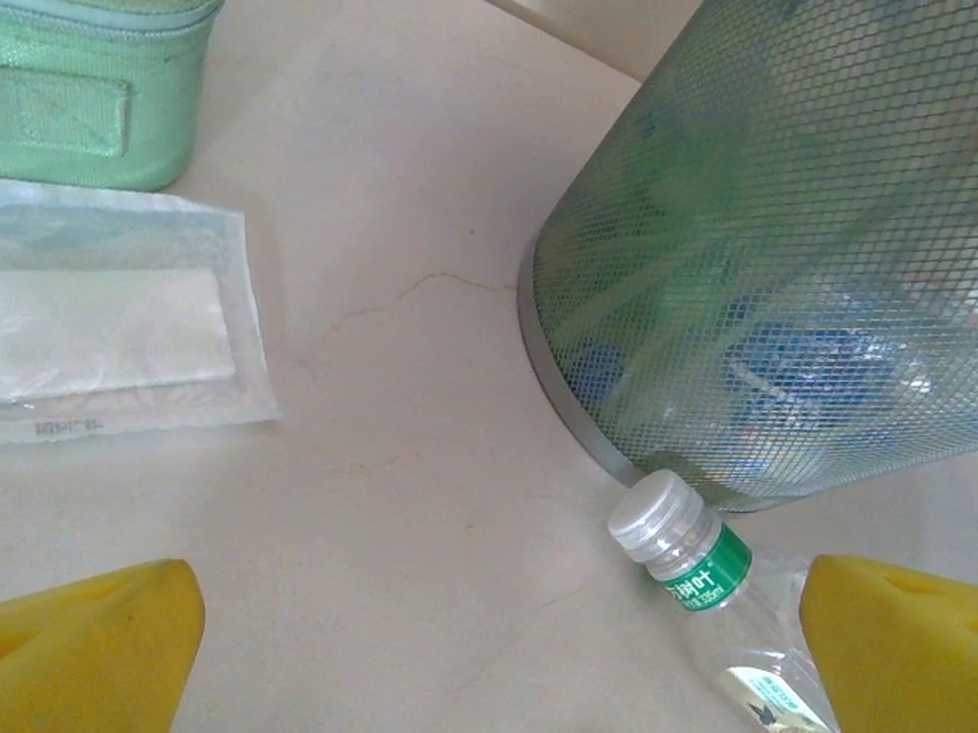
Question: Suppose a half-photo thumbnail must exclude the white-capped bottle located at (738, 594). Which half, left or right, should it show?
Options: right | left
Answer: left

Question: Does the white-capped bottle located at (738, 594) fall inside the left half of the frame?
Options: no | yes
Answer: no

